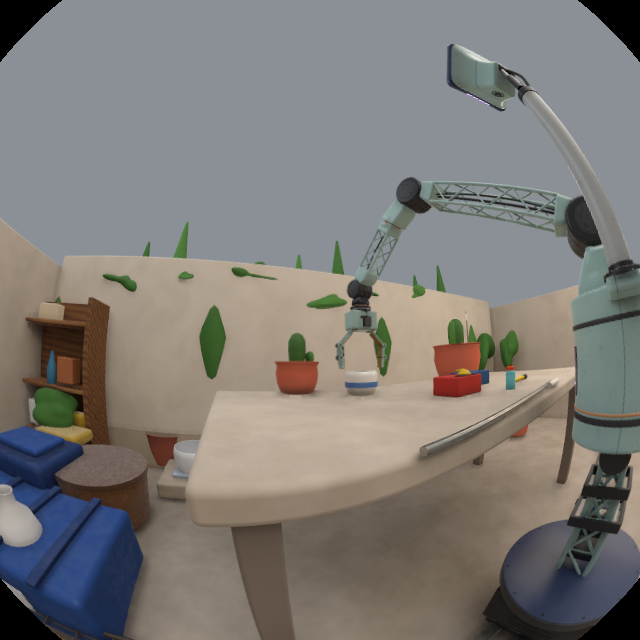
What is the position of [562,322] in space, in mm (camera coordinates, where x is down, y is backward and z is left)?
(31, -2009, -2987)

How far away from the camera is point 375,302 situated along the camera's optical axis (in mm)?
2349

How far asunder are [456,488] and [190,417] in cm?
195.9

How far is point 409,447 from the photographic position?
0.328 metres

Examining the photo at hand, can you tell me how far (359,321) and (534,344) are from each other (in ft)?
9.911

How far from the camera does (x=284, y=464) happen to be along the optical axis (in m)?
0.283

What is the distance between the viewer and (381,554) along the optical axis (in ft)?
2.360

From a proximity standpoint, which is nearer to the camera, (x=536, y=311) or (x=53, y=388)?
(x=53, y=388)

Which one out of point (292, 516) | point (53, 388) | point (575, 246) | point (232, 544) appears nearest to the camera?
point (292, 516)

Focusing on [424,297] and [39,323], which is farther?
[424,297]

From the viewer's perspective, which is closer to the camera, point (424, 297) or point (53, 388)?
point (53, 388)

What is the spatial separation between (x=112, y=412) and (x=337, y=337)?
6.601 feet

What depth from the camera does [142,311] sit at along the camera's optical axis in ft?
5.183

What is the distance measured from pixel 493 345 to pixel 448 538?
2818mm

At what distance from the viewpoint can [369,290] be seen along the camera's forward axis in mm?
1049

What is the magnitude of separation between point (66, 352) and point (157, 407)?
892 mm

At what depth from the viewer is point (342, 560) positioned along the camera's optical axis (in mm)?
703

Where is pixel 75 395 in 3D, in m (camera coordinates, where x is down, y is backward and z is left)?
(0.570, -1.153, 1.846)

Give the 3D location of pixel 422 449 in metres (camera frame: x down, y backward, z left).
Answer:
(0.178, -0.288, -0.141)

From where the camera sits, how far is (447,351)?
139.4cm

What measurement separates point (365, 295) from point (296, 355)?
393 millimetres

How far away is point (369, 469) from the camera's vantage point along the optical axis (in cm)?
26.8

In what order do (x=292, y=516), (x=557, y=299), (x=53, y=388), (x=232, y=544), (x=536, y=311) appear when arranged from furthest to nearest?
(x=536, y=311), (x=557, y=299), (x=53, y=388), (x=232, y=544), (x=292, y=516)
